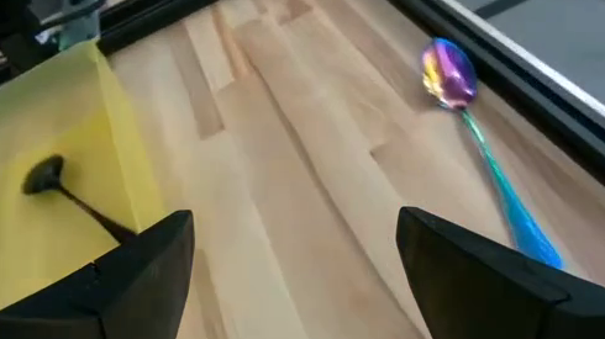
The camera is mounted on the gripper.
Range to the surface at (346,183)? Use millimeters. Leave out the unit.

282

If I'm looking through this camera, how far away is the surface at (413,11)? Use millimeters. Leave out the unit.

360

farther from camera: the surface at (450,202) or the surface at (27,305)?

surface at (450,202)

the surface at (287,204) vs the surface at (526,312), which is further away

surface at (287,204)

